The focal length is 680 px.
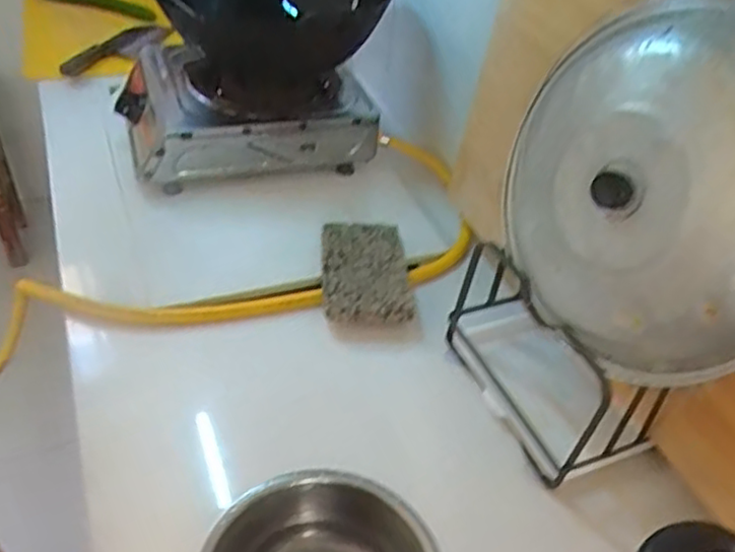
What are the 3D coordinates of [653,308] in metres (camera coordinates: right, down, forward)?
(0.236, 0.027, 0.565)

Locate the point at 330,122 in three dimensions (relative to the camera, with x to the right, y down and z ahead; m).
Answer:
(-0.057, -0.235, 1.046)

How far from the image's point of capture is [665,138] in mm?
560

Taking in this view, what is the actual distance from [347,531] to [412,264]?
423 mm

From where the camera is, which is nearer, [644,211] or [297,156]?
[644,211]

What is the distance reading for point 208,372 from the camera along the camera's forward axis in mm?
861

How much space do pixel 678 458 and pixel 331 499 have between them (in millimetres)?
351

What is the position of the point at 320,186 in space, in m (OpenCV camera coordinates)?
(-0.077, -0.146, 1.114)

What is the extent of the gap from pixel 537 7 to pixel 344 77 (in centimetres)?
39.2

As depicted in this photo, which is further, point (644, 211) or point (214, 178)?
point (214, 178)

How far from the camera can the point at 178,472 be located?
87.8cm

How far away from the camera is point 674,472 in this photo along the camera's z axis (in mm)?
711

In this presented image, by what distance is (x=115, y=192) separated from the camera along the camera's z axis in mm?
1149

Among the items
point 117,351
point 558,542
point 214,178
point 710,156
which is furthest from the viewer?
point 214,178

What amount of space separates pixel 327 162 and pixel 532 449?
561 mm

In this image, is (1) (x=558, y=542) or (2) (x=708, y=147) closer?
(2) (x=708, y=147)

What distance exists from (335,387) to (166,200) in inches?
16.15

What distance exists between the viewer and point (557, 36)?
2.702 feet

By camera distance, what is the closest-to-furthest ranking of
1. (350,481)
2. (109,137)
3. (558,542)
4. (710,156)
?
(710,156), (350,481), (558,542), (109,137)

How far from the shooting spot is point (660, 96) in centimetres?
56.7

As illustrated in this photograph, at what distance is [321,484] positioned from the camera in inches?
24.55

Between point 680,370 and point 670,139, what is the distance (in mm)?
198

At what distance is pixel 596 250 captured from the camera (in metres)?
0.608
